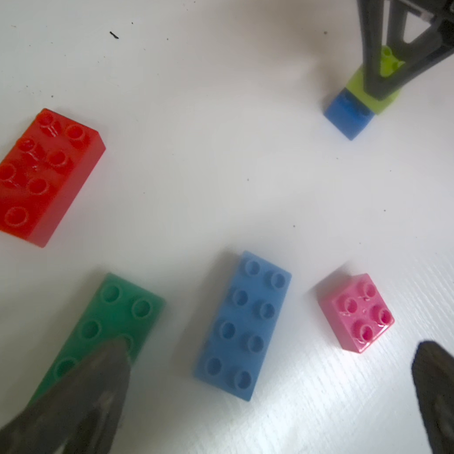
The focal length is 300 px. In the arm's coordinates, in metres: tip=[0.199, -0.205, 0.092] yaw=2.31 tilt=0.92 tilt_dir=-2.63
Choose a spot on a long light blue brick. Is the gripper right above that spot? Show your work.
Long light blue brick: at (246, 323)
Spot straight below the gripper: (236, 346)
Error right in the picture ≈ 0.005 m
Error up in the picture ≈ 0.009 m
Picture right, in the arm's axes = (cos(yaw), sin(yaw)) = (cos(2.31), sin(2.31)) = (-0.674, 0.739)
Picture up, in the arm's axes = (-sin(yaw), cos(yaw)) = (-0.739, -0.674)
Move = error right * picture right + error up * picture up = 0.005 * (-0.674, 0.739) + 0.009 * (-0.739, -0.674) = (-0.010, -0.002) m
Goal = tip + move = (0.199, -0.205) + (-0.010, -0.002) = (0.189, -0.207) m
Length of the move = sqrt((-0.010)^2 + (-0.002)^2) = 0.010 m
Lined up (within 0.02 m)? 0.010 < 0.02, so yes
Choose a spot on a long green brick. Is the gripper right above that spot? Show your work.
Long green brick: at (115, 318)
Spot straight below the gripper: (236, 346)
Error right in the picture ≈ -0.059 m
Error up in the picture ≈ 0.011 m
Picture right, in the arm's axes = (cos(yaw), sin(yaw)) = (cos(2.31), sin(2.31)) = (-0.674, 0.739)
Picture up, in the arm's axes = (-sin(yaw), cos(yaw)) = (-0.739, -0.674)
Move = error right * picture right + error up * picture up = -0.059 * (-0.674, 0.739) + 0.011 * (-0.739, -0.674) = (0.032, -0.051) m
Goal = tip + move = (0.199, -0.205) + (0.032, -0.051) = (0.231, -0.256) m
Length of the move = sqrt(0.032^2 + (-0.051)^2) = 0.060 m
Lined up (within 0.02 m)? 0.060 >= 0.02, so no
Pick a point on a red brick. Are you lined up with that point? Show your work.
Red brick: at (32, 175)
Spot straight below the gripper: (236, 346)
Error right in the picture ≈ -0.110 m
Error up in the picture ≈ 0.076 m
Picture right, in the arm's axes = (cos(yaw), sin(yaw)) = (cos(2.31), sin(2.31)) = (-0.674, 0.739)
Picture up, in the arm's axes = (-sin(yaw), cos(yaw)) = (-0.739, -0.674)
Move = error right * picture right + error up * picture up = -0.110 * (-0.674, 0.739) + 0.076 * (-0.739, -0.674) = (0.018, -0.133) m
Goal = tip + move = (0.199, -0.205) + (0.018, -0.133) = (0.217, -0.338) m
Length of the move = sqrt(0.018^2 + (-0.133)^2) = 0.134 m
Lined up (within 0.02 m)? 0.134 >= 0.02, so no
